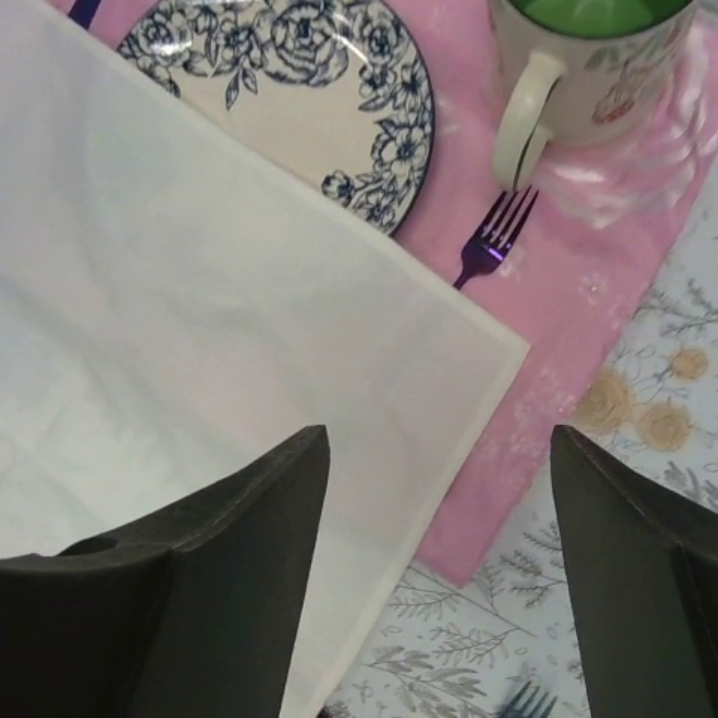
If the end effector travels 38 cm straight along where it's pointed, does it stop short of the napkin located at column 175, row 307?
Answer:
No.
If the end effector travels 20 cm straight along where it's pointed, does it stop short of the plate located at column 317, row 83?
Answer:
Yes.
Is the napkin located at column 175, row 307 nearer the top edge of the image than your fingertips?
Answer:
Yes.
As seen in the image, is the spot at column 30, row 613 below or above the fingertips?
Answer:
Below.
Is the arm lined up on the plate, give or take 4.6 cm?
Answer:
No.
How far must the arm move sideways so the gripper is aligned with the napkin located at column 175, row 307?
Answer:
Left by 16.4 cm.
